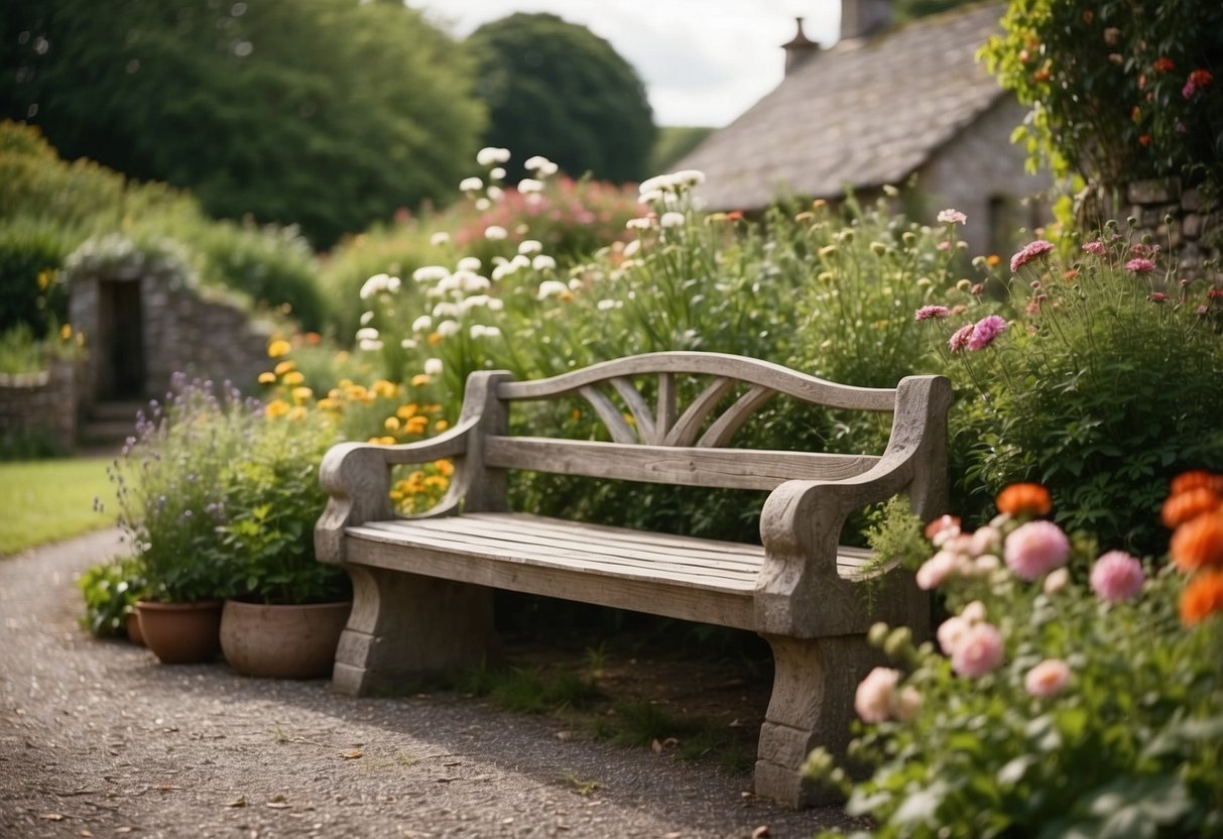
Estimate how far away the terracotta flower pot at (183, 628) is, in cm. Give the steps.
Edge pixels: (136, 610), (221, 610)
Actual size ~ 34.3 cm
Apparent size = 221 - 136 = 85 px
Focal length ~ 1320 px
Depth = focal length * actual size / apparent size = 1320 * 34.3 / 85 = 532.7 cm
